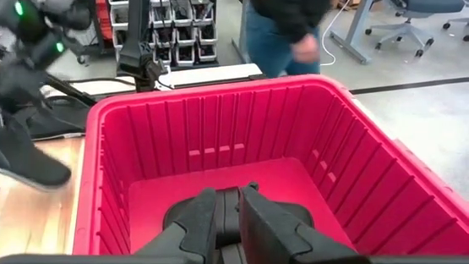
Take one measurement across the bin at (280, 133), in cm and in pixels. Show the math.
Actual span ≈ 44.7 cm
Edge pixels: (84, 165), (423, 165)
Apparent span = 423 - 84 = 339 px
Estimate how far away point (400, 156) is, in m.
0.375
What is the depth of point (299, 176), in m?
0.601
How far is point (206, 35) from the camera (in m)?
2.567
